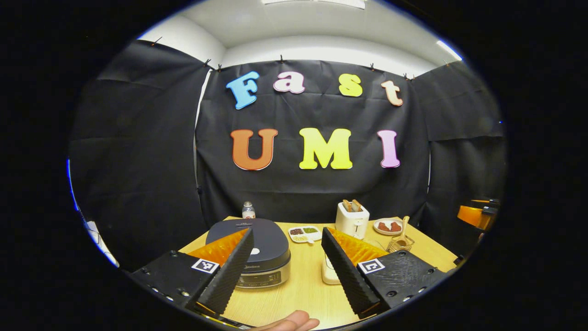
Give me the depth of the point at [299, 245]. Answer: 53.9 cm
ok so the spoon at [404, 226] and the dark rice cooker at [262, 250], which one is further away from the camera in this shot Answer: the spoon
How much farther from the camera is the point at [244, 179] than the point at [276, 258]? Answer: 60.9 cm
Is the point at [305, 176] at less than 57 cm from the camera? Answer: no
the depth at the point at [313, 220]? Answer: 82.1 cm
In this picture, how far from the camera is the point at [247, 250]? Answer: 11.0 cm
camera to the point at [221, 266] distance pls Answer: 6.4 cm
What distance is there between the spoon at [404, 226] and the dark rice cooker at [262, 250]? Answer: 46.9 cm
